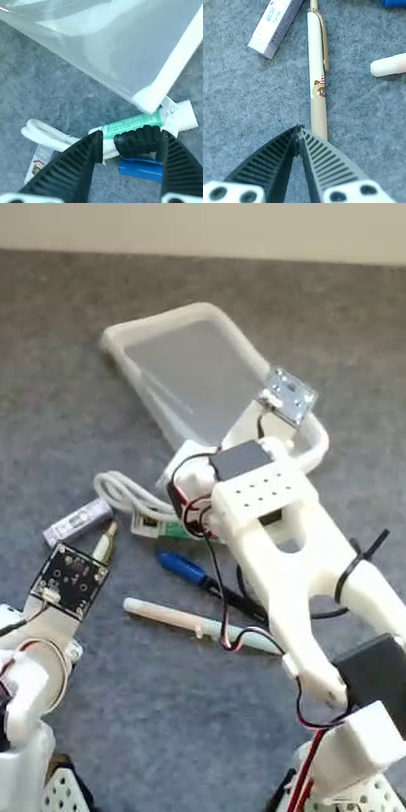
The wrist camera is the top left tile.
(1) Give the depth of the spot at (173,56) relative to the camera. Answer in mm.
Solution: 137 millimetres.
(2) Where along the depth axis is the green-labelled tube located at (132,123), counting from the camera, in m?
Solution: 0.151 metres.
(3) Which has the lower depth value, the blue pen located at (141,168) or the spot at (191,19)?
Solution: The spot at (191,19).
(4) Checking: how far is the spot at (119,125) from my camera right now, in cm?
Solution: 15.5 centimetres.
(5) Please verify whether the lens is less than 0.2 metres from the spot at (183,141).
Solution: Yes.
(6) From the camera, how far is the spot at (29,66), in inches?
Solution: 7.4 inches.
